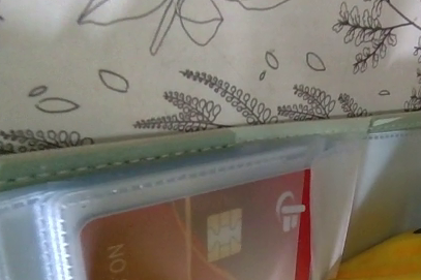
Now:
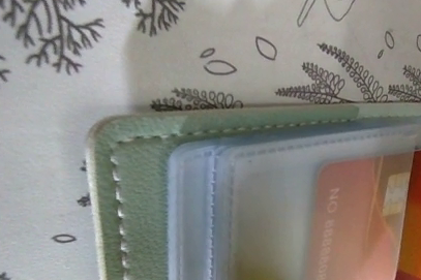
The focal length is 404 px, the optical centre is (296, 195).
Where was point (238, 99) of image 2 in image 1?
[86, 136]
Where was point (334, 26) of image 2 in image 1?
[199, 51]
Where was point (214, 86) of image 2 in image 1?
[53, 125]
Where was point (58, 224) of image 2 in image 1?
out of view
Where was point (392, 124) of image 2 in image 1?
[274, 150]
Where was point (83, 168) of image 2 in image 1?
out of view
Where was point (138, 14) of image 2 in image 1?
out of view
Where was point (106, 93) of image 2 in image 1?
out of view
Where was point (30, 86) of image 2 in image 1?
out of view
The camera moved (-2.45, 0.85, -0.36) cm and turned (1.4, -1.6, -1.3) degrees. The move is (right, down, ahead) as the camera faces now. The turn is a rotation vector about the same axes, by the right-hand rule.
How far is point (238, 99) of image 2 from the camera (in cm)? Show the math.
In image 1: (86, 136)
Lens distortion: small
Corrected for the turn = (86, 136) rotated by (-1.4, 1.6, 1.3) degrees = (102, 142)
Parallax in x = 102 − 238 = -136 px
Pixels from centre = 102 − 296 = -194 px
Depth = (focal length × move right − pixels from centre × move ahead) ÷ parallax = (404 × (-2.45) − (-194) × (-0.36)) ÷ (-136) = (-989.8 − 69.84) ÷ (-136) = -1059.64 ÷ (-136) = 7.8 cm
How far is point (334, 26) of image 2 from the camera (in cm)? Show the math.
In image 1: (199, 51)
Lens distortion: small
Corrected for the turn = (199, 51) rotated by (-1.4, 1.6, 1.3) degrees = (215, 61)
Parallax in x = 215 − 334 = -119 px
Pixels from centre = 215 − 296 = -81 px
Depth = (focal length × move right − pixels from centre × move ahead) ÷ parallax = (404 × (-2.45) − (-81) × (-0.36)) ÷ (-119) = (-989.8 − 29.16) ÷ (-119) = -1018.96 ÷ (-119) = 8.6 cm
